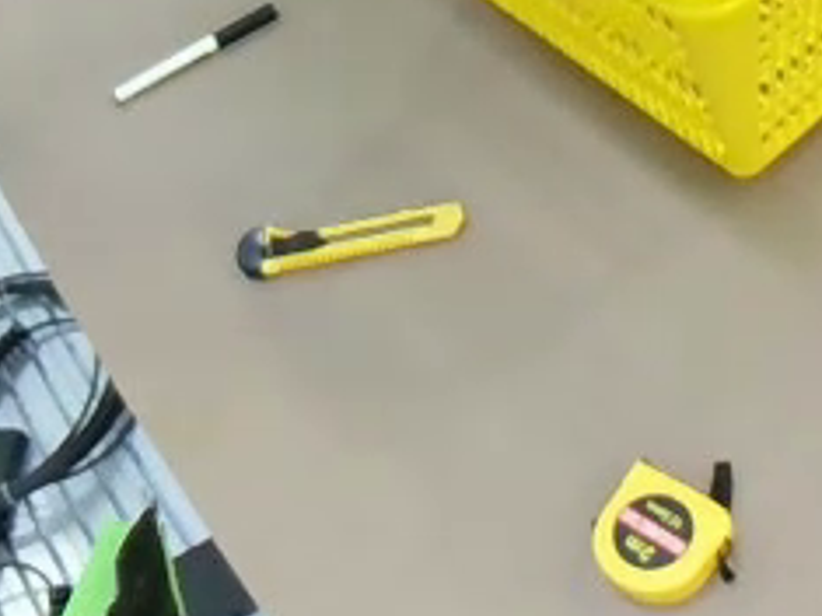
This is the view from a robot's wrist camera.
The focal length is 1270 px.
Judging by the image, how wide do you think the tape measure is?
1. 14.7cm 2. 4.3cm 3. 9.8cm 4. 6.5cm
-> 4
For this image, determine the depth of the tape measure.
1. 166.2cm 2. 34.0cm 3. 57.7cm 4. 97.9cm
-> 3
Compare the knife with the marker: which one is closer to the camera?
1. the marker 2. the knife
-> 2
